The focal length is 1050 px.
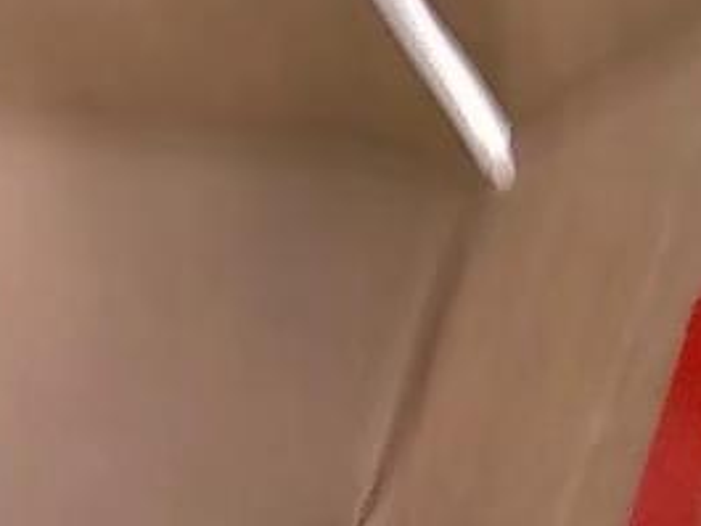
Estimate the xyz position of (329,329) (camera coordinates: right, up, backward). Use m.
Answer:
(-0.003, -0.009, -0.144)

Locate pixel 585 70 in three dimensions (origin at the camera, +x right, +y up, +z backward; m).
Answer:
(0.024, 0.020, -0.121)

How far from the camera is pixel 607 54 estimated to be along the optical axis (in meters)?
0.115

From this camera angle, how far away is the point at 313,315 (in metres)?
0.146

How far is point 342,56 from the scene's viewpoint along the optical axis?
0.136m

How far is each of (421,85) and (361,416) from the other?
42 millimetres

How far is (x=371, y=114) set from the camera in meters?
0.141

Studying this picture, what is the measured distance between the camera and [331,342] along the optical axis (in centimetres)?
14.3

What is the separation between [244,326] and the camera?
0.148 metres

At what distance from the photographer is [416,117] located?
0.140 meters

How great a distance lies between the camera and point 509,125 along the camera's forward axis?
0.141 metres

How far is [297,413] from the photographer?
0.470ft

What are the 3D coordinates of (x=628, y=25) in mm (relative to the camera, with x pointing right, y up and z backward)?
(26, 22, -109)
